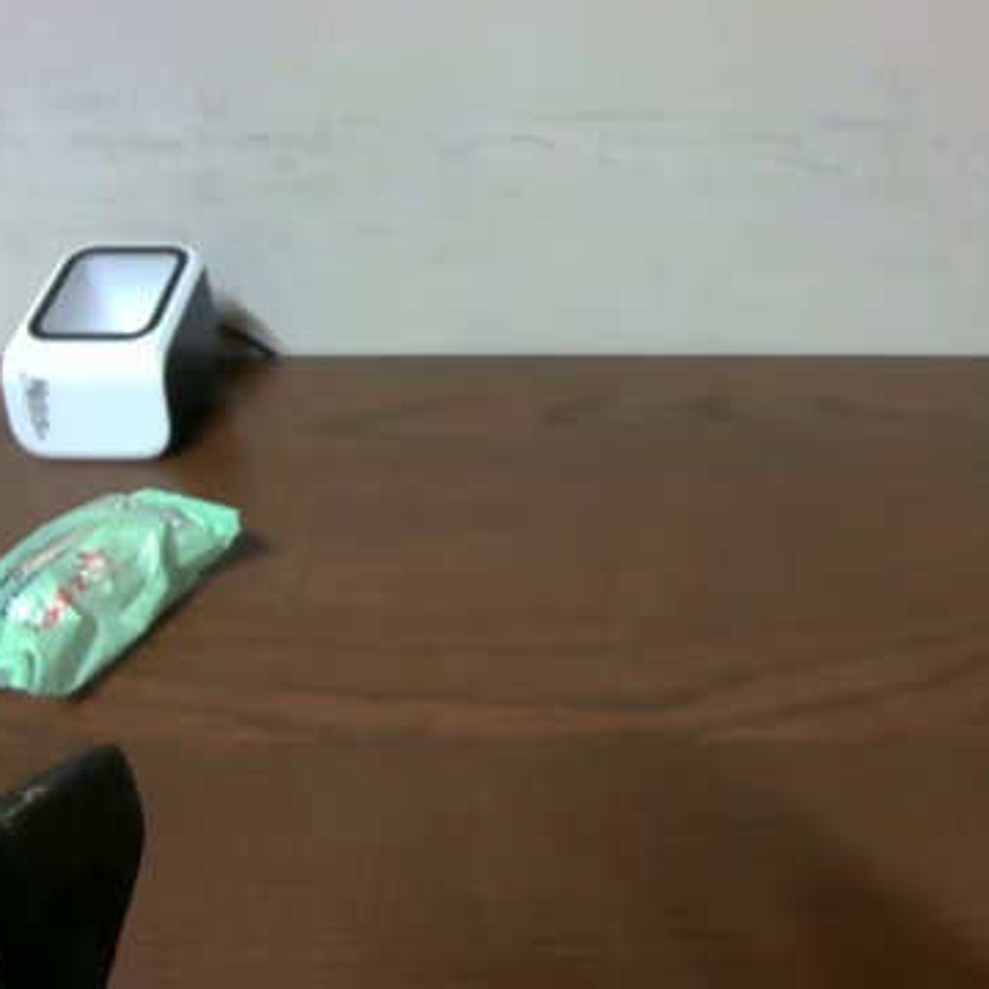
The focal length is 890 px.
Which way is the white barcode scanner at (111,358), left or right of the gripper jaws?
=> Left.
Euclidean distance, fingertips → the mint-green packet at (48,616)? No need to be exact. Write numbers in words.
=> Thirty centimetres.
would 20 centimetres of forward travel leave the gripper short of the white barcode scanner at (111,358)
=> Yep.
